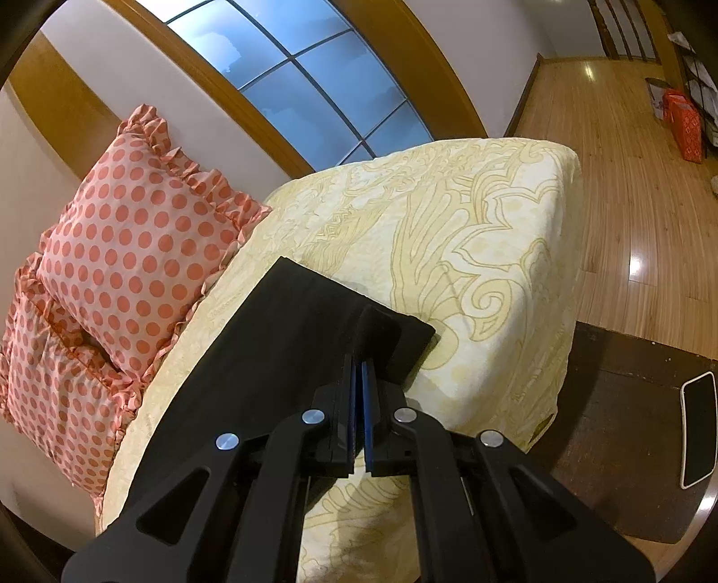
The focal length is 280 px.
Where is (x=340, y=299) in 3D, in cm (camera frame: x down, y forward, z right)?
(0.4, 17.2, -1.1)

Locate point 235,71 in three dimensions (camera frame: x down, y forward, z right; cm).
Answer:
(-83.6, 71.4, -46.3)

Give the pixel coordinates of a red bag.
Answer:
(682, 126)

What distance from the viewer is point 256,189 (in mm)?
614

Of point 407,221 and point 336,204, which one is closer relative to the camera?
point 407,221

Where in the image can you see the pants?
(287,341)

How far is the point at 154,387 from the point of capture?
0.347 metres

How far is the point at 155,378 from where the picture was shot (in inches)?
14.57

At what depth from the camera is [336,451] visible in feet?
0.221

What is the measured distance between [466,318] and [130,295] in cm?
49.0

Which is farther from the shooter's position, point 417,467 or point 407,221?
point 407,221

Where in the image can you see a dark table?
(628, 426)

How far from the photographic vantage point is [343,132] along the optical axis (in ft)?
3.504

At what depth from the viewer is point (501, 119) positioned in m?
1.336

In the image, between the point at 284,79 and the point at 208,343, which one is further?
the point at 284,79

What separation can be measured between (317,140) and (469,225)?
1071 millimetres

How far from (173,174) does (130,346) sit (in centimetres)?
33.3

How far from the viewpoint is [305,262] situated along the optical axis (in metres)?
0.239

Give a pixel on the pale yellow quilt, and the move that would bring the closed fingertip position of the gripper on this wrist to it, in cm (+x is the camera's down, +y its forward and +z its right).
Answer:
(471, 251), offset (-5.8, 0.7, 5.8)

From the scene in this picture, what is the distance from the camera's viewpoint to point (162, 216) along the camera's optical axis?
36.5 cm

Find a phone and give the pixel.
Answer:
(698, 431)

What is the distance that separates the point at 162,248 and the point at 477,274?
0.454 metres
